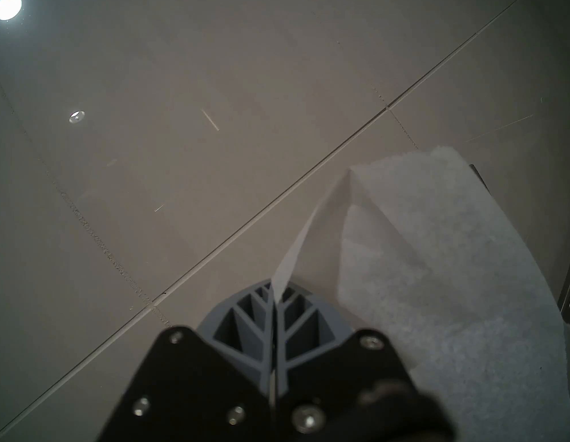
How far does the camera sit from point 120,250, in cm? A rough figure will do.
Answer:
19
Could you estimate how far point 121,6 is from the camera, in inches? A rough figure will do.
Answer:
8
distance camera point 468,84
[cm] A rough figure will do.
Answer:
35
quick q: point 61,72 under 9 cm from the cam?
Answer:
Nope.
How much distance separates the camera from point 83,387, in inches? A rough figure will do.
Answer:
7
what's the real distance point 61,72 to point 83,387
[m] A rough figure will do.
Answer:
0.24
